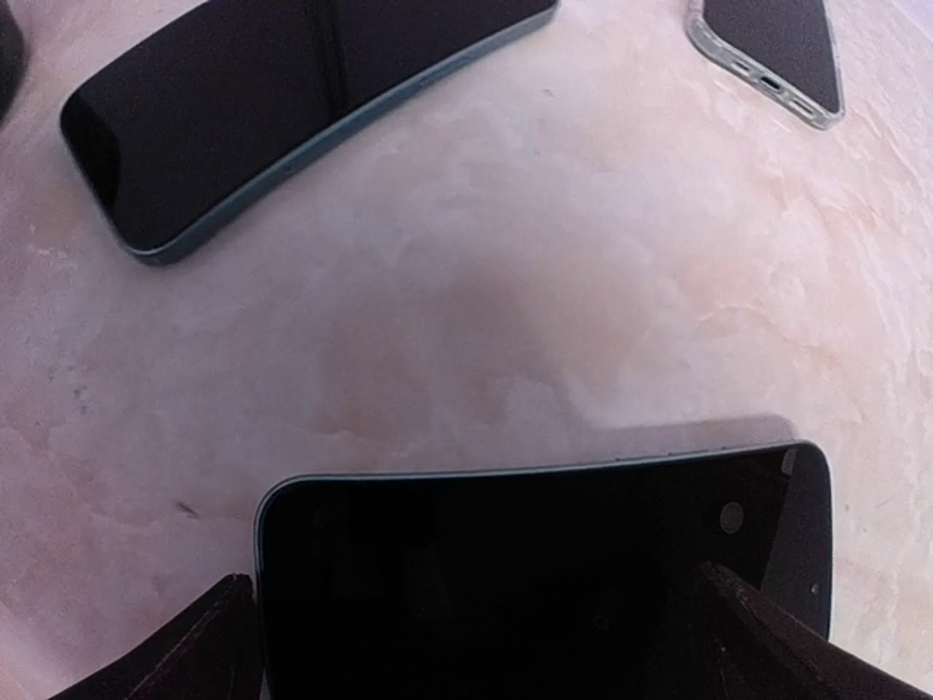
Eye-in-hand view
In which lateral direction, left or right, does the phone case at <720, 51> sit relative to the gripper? right
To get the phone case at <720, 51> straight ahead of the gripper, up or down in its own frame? Move up.
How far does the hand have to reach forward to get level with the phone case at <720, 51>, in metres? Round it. Around 0.12 m forward.
